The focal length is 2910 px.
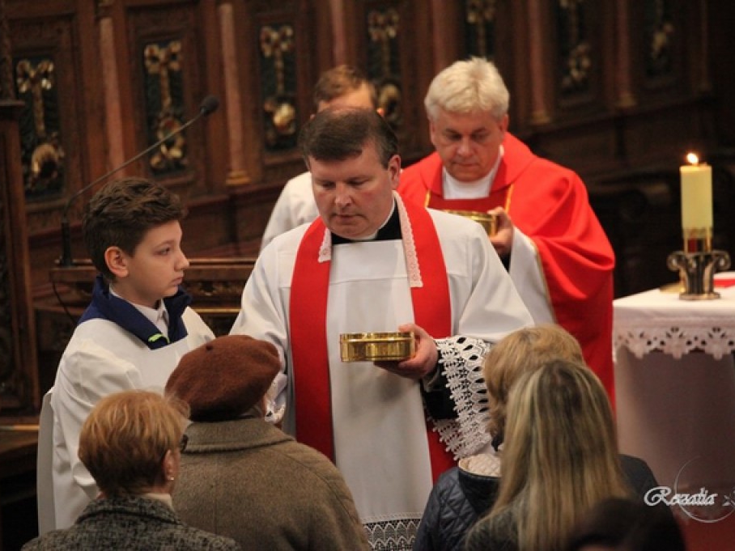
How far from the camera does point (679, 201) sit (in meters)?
20.9

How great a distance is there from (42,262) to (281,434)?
25.8 ft

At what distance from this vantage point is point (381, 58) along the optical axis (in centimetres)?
1841

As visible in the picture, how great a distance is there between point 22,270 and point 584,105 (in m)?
12.4

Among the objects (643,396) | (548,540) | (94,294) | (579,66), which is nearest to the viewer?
(548,540)

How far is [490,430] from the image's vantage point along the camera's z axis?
236 inches

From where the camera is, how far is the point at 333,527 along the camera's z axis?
5.92 metres

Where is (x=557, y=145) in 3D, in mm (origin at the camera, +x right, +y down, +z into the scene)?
(1420, -975, 21745)

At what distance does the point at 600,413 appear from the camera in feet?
17.6

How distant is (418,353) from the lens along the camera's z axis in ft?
23.7

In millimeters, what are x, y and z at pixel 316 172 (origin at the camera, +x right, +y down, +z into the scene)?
(-132, -264, 7459)

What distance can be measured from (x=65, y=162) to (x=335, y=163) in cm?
688

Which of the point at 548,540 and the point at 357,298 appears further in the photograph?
the point at 357,298

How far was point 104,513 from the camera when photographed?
546cm

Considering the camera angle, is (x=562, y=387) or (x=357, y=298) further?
(x=357, y=298)

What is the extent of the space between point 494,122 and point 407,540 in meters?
2.62

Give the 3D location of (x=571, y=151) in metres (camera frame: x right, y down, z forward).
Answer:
(1.55, -0.94, 22.09)

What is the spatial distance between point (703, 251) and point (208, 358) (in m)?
4.78

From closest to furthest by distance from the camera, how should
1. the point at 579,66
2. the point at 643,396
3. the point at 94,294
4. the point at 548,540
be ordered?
the point at 548,540 → the point at 94,294 → the point at 643,396 → the point at 579,66

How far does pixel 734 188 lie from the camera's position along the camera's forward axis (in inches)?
811

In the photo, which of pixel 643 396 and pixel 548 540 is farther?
pixel 643 396

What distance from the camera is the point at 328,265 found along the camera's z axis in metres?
7.79

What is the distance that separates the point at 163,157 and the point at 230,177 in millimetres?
844
